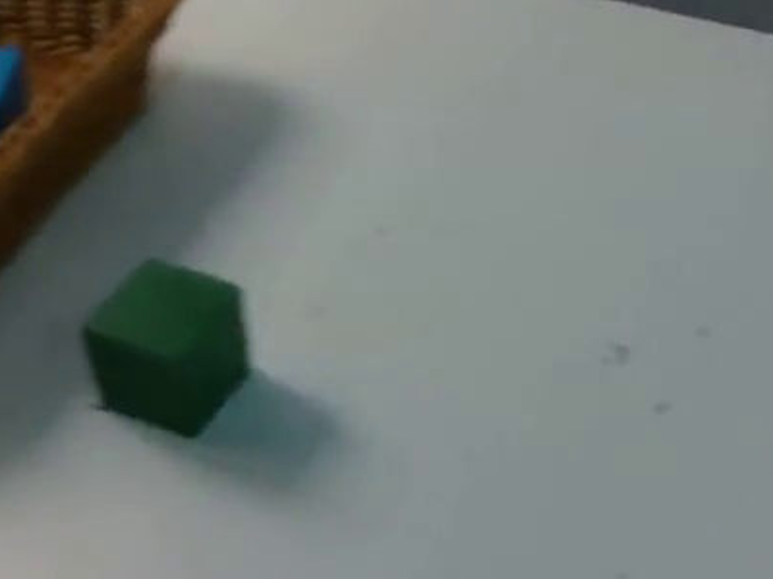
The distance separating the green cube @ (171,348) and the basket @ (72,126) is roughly 18.1 cm.
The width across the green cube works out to 7.8 cm.
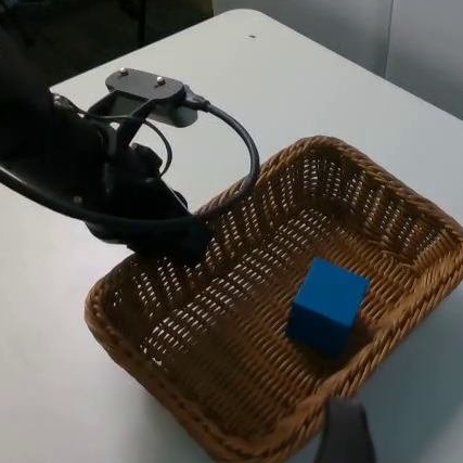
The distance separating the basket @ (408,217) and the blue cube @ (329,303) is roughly 13.8 cm.
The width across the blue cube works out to 5.3 cm.
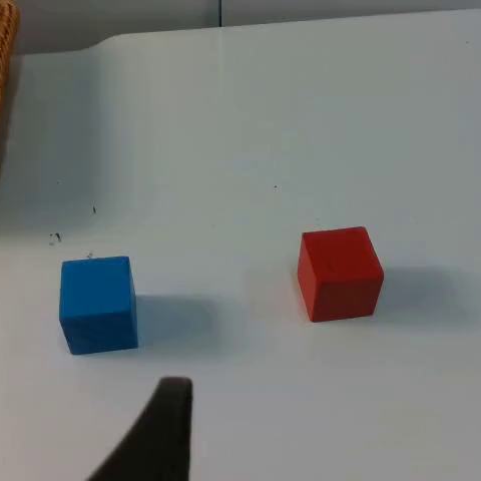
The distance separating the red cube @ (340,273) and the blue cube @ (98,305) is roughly 17.1 cm.
